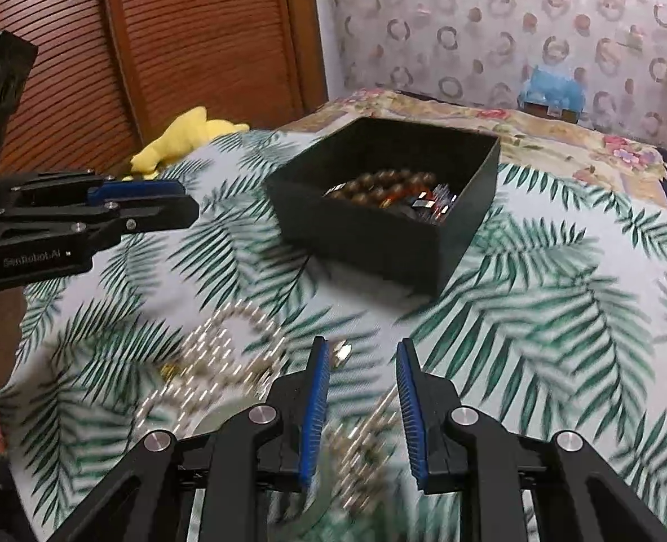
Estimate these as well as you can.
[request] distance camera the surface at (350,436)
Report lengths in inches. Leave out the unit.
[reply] 5.9
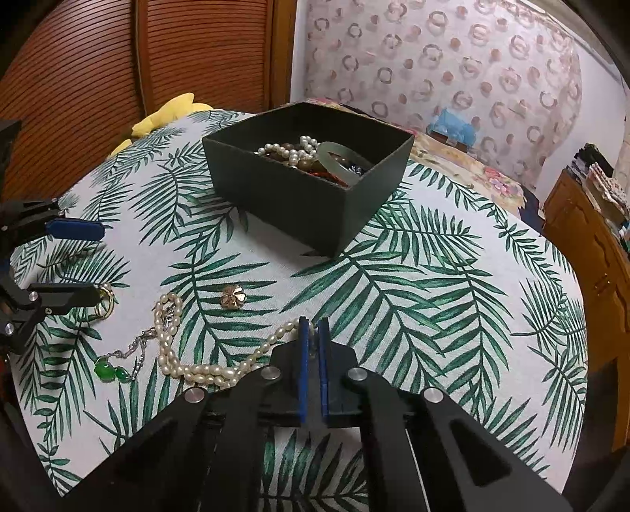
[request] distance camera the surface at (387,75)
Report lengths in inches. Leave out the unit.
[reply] 58.7
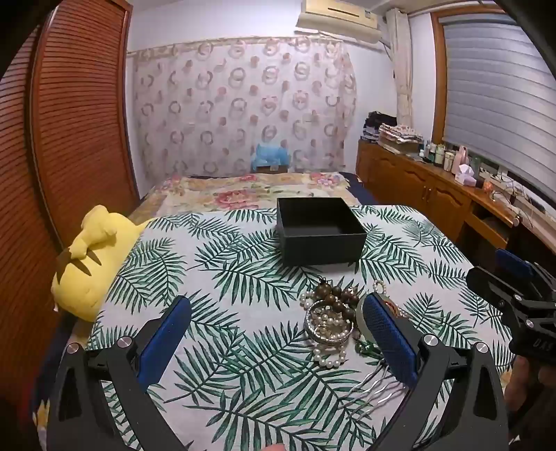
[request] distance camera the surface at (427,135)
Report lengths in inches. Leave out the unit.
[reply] 59.1
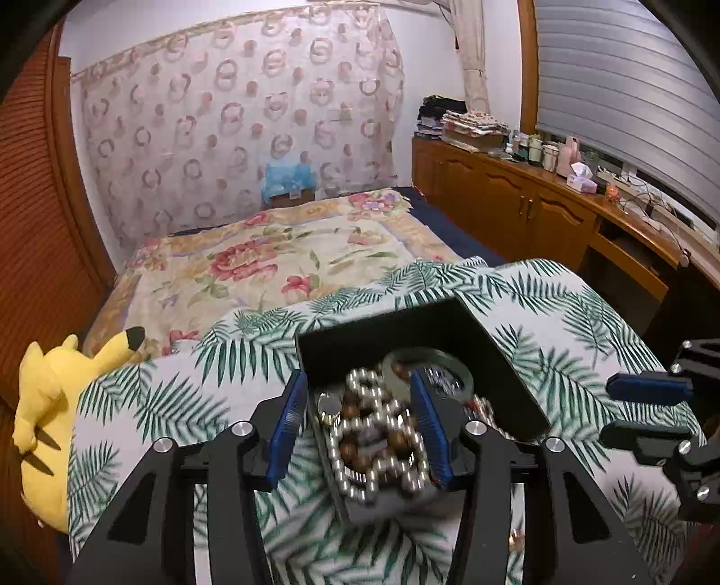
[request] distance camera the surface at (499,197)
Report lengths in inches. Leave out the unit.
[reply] 51.4
